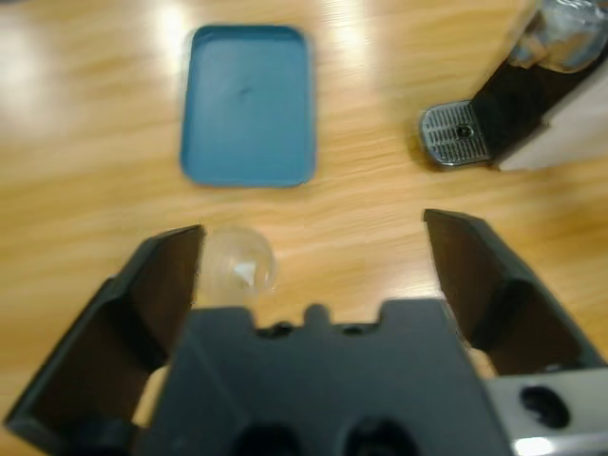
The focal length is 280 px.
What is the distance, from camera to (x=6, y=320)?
31.9cm

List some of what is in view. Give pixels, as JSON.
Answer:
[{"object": "glass", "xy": [236, 269]}]

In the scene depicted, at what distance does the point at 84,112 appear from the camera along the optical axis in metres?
0.368

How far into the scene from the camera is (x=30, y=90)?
372 millimetres

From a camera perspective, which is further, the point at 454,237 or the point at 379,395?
the point at 454,237

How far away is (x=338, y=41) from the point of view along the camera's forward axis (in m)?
0.400

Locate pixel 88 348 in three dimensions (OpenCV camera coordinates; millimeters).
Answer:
(-51, 23, 64)

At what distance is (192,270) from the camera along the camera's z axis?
4.29 inches

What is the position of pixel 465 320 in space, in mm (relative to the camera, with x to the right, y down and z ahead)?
(49, 23, 88)

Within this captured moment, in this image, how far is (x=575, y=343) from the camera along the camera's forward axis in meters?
0.058

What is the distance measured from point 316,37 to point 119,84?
0.280 m

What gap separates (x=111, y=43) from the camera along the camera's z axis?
0.389 meters

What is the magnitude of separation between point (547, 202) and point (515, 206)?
0.150 ft

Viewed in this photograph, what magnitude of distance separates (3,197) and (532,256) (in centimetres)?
67.3

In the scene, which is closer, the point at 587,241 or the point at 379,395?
the point at 379,395

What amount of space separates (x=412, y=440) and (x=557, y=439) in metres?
0.023

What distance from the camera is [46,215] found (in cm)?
34.2

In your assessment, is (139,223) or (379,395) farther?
(139,223)
